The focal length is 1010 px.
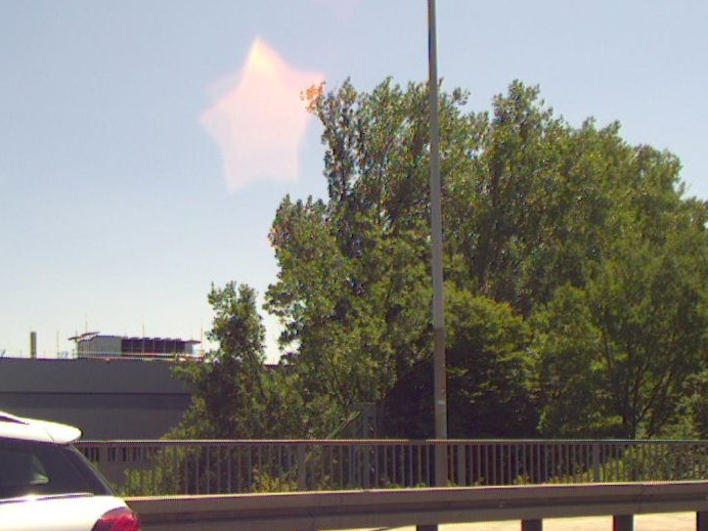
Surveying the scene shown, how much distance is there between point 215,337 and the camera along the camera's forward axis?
45.4 m

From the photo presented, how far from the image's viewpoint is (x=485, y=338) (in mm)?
47929

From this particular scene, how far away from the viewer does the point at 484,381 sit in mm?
46986

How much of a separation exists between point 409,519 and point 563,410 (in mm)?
44651

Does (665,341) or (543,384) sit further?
(543,384)

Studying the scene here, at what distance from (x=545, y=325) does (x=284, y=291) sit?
14579 mm

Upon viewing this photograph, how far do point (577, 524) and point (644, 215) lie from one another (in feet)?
205

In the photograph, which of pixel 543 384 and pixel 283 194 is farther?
pixel 283 194

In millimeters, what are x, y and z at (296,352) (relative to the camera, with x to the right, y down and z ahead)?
(-2472, 3506, 42618)

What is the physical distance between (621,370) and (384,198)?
1090 inches

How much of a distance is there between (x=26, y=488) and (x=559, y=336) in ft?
147

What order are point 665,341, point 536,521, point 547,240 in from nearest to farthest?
point 536,521 < point 665,341 < point 547,240

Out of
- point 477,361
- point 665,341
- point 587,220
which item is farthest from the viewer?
point 587,220

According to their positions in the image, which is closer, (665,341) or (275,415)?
(275,415)

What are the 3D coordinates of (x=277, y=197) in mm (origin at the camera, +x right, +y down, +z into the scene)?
(-5826, -4838, 76552)

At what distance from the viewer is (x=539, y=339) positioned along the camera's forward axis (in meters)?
45.7

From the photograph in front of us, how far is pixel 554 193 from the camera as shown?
70374mm

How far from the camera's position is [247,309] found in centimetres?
4517

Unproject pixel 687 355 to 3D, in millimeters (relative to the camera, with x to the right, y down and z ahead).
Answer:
(13953, 3765, 44701)

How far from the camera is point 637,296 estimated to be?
45.4 m

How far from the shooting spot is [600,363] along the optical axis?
151ft

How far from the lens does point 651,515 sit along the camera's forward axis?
42.6ft

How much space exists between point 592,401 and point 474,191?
2181 centimetres
